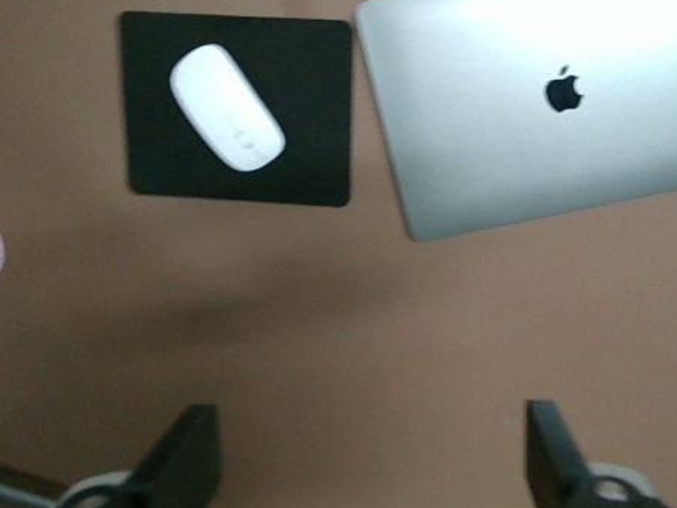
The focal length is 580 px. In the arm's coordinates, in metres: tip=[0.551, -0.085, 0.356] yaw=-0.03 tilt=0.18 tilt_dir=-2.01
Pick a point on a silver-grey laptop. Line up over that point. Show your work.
Silver-grey laptop: at (572, 80)
Where the gripper would land: (428, 168)
Gap right in the image ≈ 0.121 m
Gap up in the image ≈ 0.074 m
Image right, in the arm's axes = (cos(yaw), sin(yaw)) = (cos(-0.03), sin(-0.03)) = (1.000, -0.030)
Image up, in the arm's axes = (-sin(yaw), cos(yaw)) = (0.030, 1.000)
Move = gap right × image right + gap up × image up = 0.121 × (1.000, -0.030) + 0.074 × (0.030, 1.000) = (0.123, 0.070) m
Target = tip + move = (0.551, -0.085) + (0.123, 0.070) = (0.674, -0.015) m
Length of the move = √(0.123² + 0.070²) = 0.142 m
Lined up to begin with (within 0.02 m)? 0.142 ≥ 0.02, so no
